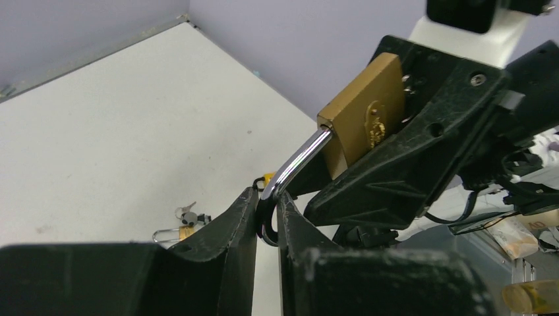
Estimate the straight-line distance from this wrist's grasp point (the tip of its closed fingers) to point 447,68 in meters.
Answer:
0.121

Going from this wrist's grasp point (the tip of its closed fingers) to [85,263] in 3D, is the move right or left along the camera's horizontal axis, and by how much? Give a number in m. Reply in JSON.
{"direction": "left", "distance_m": 0.017}

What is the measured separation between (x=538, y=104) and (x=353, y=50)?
573 mm

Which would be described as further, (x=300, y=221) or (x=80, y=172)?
(x=80, y=172)

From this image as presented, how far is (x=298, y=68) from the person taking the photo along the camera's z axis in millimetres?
817

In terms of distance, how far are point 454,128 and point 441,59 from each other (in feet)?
0.155

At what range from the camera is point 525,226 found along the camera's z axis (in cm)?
90.1

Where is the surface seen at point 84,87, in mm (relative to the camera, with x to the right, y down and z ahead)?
(-431, -165, 629)

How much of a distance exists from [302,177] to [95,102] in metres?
0.636

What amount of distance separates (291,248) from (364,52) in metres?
0.719

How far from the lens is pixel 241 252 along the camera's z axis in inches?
3.48

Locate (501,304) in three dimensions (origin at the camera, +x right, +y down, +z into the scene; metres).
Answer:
(0.590, 0.376, 0.742)

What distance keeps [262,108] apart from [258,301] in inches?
18.94

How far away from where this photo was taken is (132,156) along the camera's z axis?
0.591 m

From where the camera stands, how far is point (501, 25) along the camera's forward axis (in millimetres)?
152

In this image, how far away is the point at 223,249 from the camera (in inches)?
2.81

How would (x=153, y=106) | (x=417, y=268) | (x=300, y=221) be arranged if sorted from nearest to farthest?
(x=417, y=268) < (x=300, y=221) < (x=153, y=106)

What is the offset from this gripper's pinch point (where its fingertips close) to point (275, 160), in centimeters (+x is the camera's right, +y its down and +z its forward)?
(0.0, -1.9, 56.6)

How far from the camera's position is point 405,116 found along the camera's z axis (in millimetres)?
166

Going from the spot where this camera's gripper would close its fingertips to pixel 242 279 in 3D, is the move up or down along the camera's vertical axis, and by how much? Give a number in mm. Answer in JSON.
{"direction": "down", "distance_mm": 20}

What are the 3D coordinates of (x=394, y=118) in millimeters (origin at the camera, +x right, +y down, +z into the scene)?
(64, -24, 157)

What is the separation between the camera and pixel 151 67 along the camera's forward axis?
724 millimetres

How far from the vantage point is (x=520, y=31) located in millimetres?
152

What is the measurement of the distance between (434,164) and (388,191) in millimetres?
30

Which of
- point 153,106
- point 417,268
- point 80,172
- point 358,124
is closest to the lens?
point 417,268

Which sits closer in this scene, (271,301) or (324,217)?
(324,217)

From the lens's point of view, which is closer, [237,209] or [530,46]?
[237,209]
